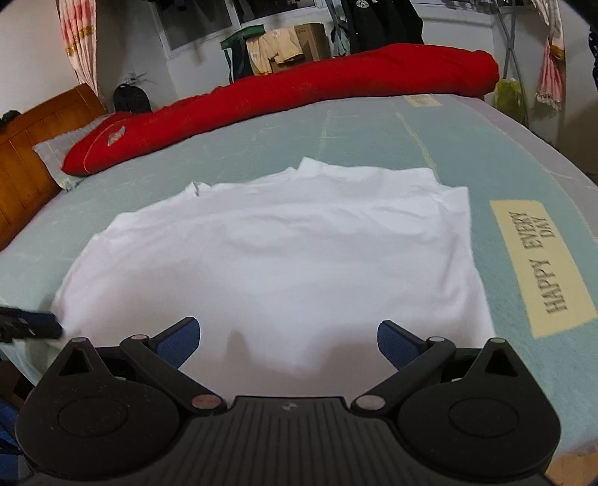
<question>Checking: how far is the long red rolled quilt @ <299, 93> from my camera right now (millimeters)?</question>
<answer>688 millimeters.</answer>
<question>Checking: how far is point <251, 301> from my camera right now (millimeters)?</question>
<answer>209 millimeters.</answer>
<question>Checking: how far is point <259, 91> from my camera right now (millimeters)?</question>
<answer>706 millimeters.</answer>
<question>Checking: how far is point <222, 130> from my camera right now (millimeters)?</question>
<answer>712 millimeters.</answer>
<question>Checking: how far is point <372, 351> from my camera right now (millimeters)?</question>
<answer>158 millimeters.</answer>
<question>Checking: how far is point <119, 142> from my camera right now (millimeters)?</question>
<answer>862 millimeters.</answer>
